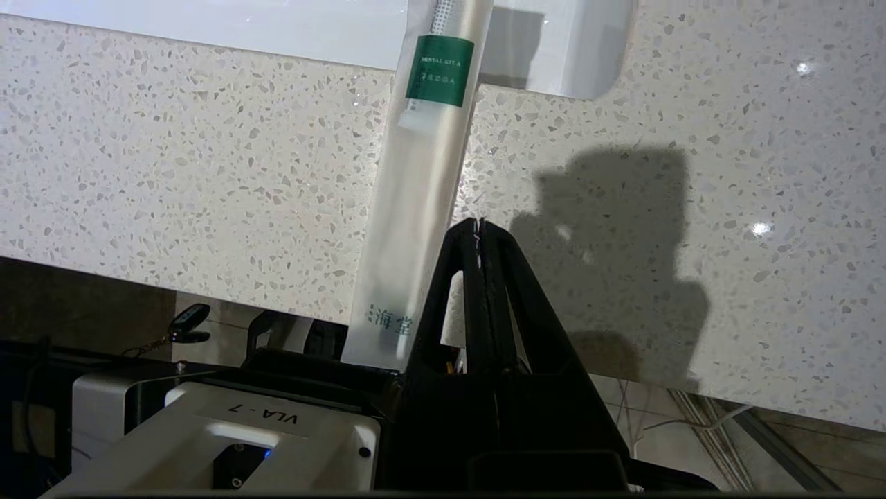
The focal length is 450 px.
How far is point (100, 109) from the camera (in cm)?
23.5
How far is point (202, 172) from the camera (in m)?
0.231
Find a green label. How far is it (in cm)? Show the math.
Pixel: (441, 63)
Opposite edges: (433, 100), (446, 37)
Apparent span = √((446 - 433)² + (100 - 37)²) = 64 px
Physical span ≈ 2.8 cm
Depth = focal length · physical span / apparent span = 450 · 2.8 / 64 = 19.7 cm
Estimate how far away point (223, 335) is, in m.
1.221
